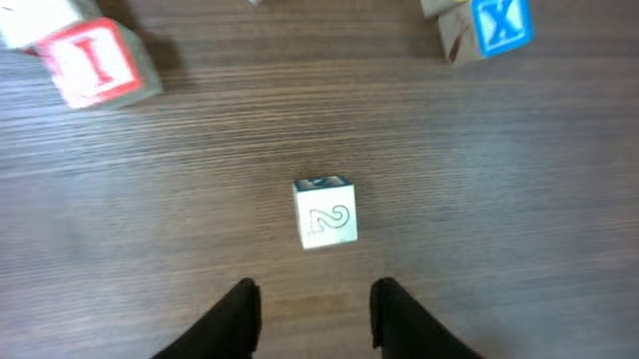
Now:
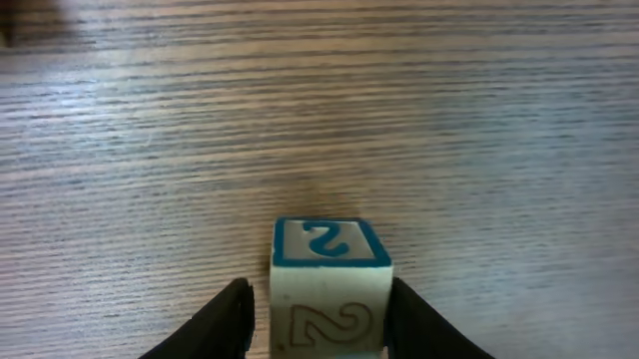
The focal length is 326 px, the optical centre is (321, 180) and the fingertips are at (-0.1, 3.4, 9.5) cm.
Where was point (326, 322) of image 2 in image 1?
[328, 217]
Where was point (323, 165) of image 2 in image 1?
[314, 148]
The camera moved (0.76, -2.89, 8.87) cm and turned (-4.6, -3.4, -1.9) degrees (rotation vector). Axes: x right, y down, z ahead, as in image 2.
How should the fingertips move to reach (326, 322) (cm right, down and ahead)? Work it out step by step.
In image 1: (328, 217)
Lens distortion: small
Without the rotation = (328, 217) rotated by (4.6, 3.4, 1.9) degrees = (347, 191)
Parallax in y = 191 - 322 = -131 px
Pixels from centre = 191 - 180 = 11 px
Depth = (focal length · move down - pixels from centre · move ahead) / parallax = (326 · (-2.89) - 11 · 8.87) / (-131) = (-942.14 - 97.57) / (-131) = -1039.71 / (-131) = 7.9 cm
Right of the camera = (x - centre x) · depth / focal length = (326 - 321) · 7.9 / 326 = 0.1 cm
Down from the camera = (y - centre y) · depth / focal length = (322 - 180) · 7.9 / 326 = 3.4 cm
Offset = (right, down, depth) - fingertips = (0.1, 3.4, 7.9) - (-0.1, 3.4, 9.5) = (0.2, 0.0, -1.6) cm
Between the fingers? yes
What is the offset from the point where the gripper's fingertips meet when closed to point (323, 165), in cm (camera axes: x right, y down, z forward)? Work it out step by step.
In image 1: (314, 148)
Lens distortion: small
Without the rotation = (314, 148) rotated by (4.6, 3.4, 1.9) degrees = (335, 121)
Parallax in y = 121 - 165 = -44 px
Pixels from centre = 121 - 180 = -59 px
Depth = (focal length · move down - pixels from centre · move ahead) / parallax = (326 · (-2.89) - (-59) · 8.87) / (-44) = (-942.14 - (-523.33)) / (-44) = -418.81 / (-44) = 9.5 cm
Right of the camera = (x - centre x) · depth / focal length = (323 - 321) · 9.5 / 326 = 0.1 cm
Down from the camera = (y - centre y) · depth / focal length = (165 - 180) · 9.5 / 326 = -0.4 cm
Offset = (right, down, depth) - fingertips = (0.1, -0.4, 9.5) - (-0.1, 3.4, 9.5) = (0.2, -3.8, 0.0) cm
Between the fingers? no
